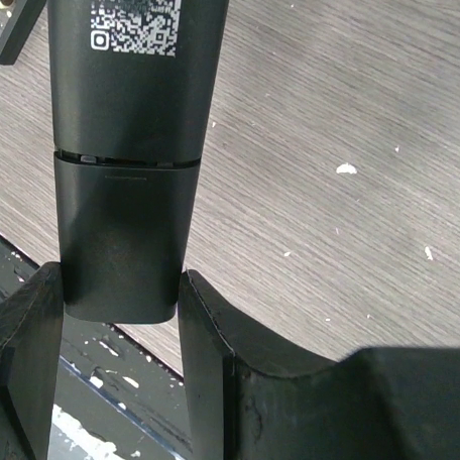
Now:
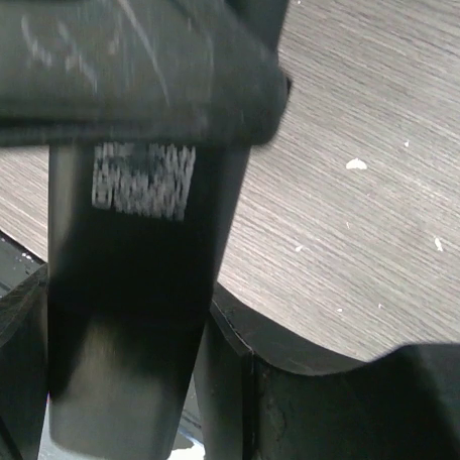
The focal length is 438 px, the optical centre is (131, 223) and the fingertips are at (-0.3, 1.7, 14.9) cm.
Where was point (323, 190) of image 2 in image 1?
[313, 194]
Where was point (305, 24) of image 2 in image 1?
[297, 27]
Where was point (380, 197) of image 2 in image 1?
[370, 202]
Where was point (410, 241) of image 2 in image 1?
[400, 249]
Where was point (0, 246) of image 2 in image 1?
out of view
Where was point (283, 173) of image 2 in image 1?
[273, 175]
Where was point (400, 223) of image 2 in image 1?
[390, 230]
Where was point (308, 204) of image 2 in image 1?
[297, 208]
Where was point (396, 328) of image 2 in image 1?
[386, 340]
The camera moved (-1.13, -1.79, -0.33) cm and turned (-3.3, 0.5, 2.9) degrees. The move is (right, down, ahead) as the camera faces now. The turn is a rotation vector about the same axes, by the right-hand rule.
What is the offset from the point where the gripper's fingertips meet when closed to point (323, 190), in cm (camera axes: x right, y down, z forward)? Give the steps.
Same point in image 1: (313, 194)
Lens distortion: small
Without the rotation = (313, 194) rotated by (3.3, -0.5, -2.9) degrees = (307, 160)
Shift in y = 160 − 190 = -30 px
Pixels from centre = 160 − 223 = -63 px
Depth = (focal length × move down − pixels from centre × move ahead) / shift = (438 × (-1.79) − (-63) × (-0.33)) / (-30) = (-784.02 − 20.79) / (-30) = -804.81 / (-30) = 26.8 cm
Right of the camera = (x − centre x) × depth / focal length = (323 − 131) × 26.8 / 438 = 11.7 cm
Down from the camera = (y − centre y) × depth / focal length = (190 − 223) × 26.8 / 438 = -2.0 cm
Offset = (right, down, depth) − fingertips = (11.7, -2.0, 26.8) − (-0.3, 1.7, 14.9) = (12.0, -3.7, 11.9) cm
Would closing now pinch that exact spot? no
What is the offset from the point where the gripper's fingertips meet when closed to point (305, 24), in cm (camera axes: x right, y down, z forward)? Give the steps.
Same point in image 1: (297, 27)
Lens distortion: small
Without the rotation = (297, 27) rotated by (3.3, -0.5, -2.9) degrees = (286, -12)
Shift in y = -12 − 24 = -36 px
Pixels from centre = -12 − 223 = -235 px
Depth = (focal length × move down − pixels from centre × move ahead) / shift = (438 × (-1.79) − (-235) × (-0.33)) / (-36) = (-784.02 − 77.55) / (-36) = -861.57 / (-36) = 23.9 cm
Right of the camera ≈ 9.6 cm
Down from the camera ≈ -11.0 cm
Offset = (right, down, depth) − fingertips = (9.6, -11.0, 23.9) − (-0.3, 1.7, 14.9) = (9.9, -12.7, 9.0) cm
Would closing now pinch that exact spot? no
